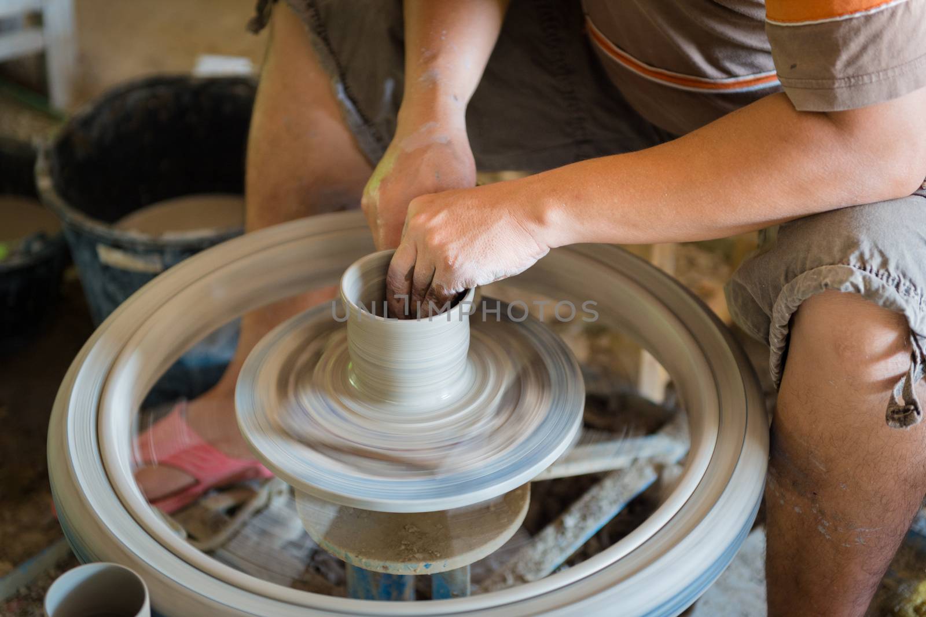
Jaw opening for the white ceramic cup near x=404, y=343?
12 cm.
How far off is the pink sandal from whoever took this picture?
125 cm.
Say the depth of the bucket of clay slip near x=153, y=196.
178 cm.
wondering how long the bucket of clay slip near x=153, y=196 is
41 cm.
